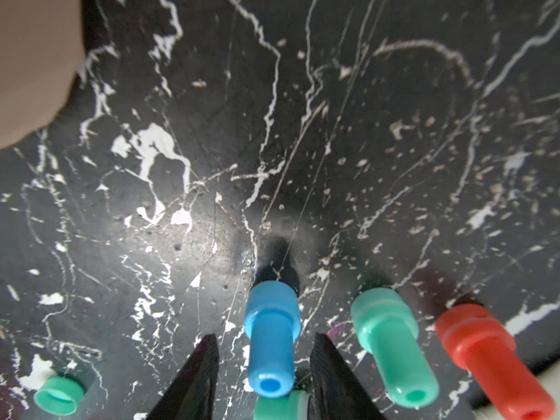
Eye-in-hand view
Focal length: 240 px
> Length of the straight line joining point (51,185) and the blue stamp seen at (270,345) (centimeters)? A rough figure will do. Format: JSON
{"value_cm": 11}
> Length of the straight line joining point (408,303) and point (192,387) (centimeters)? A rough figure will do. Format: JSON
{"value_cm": 10}
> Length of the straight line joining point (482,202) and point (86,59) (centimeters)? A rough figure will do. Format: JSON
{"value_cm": 15}
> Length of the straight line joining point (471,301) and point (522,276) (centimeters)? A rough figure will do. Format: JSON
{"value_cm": 2}
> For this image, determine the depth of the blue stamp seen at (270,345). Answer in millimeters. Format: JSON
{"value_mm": 88}
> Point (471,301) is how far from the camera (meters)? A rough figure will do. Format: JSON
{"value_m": 0.12}
